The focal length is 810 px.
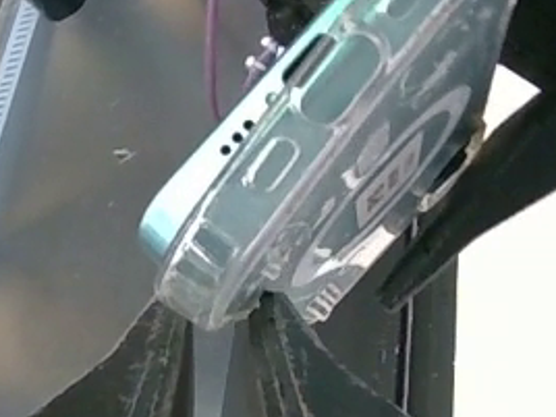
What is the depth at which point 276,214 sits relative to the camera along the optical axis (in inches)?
5.69

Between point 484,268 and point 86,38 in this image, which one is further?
point 86,38

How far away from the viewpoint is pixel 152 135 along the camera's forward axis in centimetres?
71.7

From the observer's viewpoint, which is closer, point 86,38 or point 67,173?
point 67,173

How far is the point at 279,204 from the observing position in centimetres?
14.4

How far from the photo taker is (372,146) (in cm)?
15.8

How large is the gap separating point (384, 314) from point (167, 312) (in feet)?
1.378

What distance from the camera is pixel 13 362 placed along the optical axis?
2.207 feet

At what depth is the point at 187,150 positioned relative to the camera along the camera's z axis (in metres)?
0.688

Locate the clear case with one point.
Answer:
[362, 102]

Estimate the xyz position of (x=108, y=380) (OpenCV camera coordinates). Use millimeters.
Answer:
(-21, 21, 97)

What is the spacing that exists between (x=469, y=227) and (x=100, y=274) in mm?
513

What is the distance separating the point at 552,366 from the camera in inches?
18.58

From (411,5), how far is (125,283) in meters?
0.541

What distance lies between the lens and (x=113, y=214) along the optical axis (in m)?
0.697

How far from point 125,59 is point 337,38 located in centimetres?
67.1

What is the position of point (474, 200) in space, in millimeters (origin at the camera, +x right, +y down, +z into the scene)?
(46, -2, 195)
